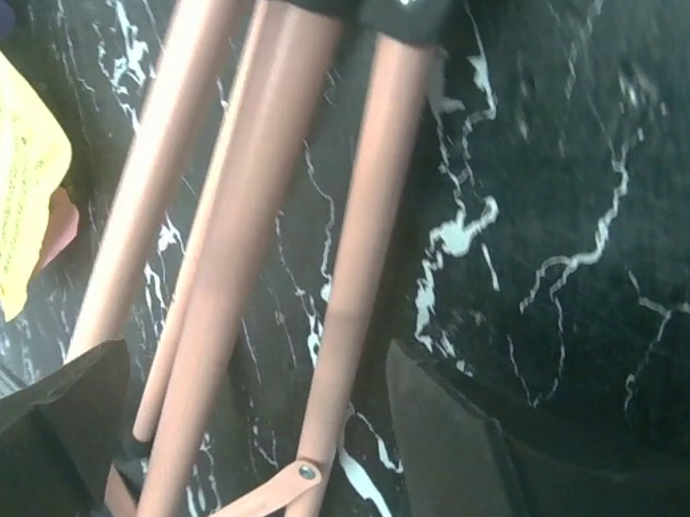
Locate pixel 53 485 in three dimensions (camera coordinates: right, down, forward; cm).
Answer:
(-5.0, 3.9, 9.1)

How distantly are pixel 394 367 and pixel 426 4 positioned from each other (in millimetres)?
83

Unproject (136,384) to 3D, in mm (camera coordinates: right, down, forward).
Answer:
(-132, 80, 348)

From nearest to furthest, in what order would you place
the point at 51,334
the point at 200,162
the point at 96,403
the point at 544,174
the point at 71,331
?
1. the point at 96,403
2. the point at 544,174
3. the point at 200,162
4. the point at 71,331
5. the point at 51,334

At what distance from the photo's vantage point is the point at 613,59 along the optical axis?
12.2 centimetres

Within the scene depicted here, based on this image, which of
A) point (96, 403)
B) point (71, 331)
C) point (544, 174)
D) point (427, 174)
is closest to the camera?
point (96, 403)

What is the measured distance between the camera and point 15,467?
0.251ft

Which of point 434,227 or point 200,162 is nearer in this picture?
point 434,227

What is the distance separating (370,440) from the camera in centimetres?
20.2

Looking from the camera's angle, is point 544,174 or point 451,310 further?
point 451,310

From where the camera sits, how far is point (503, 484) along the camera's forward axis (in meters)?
0.082

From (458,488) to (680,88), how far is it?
0.274ft

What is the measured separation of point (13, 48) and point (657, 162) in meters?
0.385

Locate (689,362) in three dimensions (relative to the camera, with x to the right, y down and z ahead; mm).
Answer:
(69, 21, 126)

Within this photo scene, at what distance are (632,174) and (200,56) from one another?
92 millimetres

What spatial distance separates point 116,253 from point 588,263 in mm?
114

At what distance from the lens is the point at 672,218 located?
122 mm

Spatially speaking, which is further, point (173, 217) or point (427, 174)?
point (173, 217)

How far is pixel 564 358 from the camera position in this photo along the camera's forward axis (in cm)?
14.5

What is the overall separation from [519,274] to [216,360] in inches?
3.76

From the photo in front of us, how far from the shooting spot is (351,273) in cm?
16.0

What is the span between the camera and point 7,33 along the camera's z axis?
13.58 inches

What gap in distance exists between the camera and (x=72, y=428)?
0.100 meters
